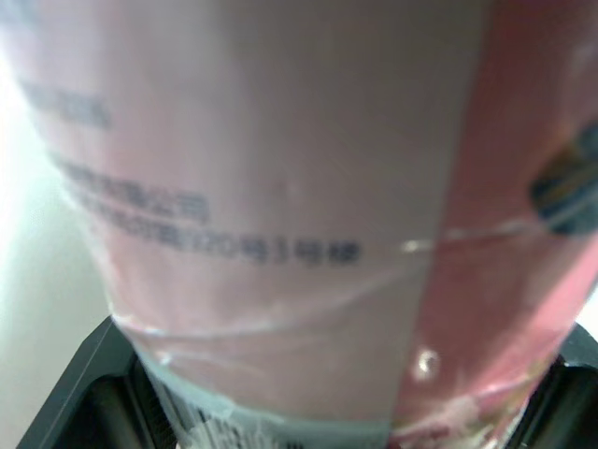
The spot at x=345, y=137 sits 72 millimeters from the camera.
The depth of the spot at x=277, y=80 is 65 millimeters.
The spot at x=466, y=44 sits 67 millimeters from the camera.
The spot at x=427, y=39 is at a depth of 64 millimeters.
